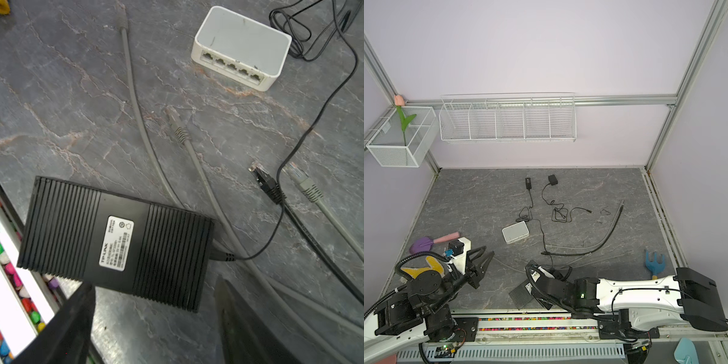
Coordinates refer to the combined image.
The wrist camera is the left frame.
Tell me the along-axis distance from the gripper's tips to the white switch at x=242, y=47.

~21.1 cm

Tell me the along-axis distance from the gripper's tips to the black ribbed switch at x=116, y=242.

~6.1 cm

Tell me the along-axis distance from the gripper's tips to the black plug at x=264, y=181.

~11.6 cm

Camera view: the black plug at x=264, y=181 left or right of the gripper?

Right

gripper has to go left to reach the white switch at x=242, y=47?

No

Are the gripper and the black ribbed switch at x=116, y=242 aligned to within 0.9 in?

No

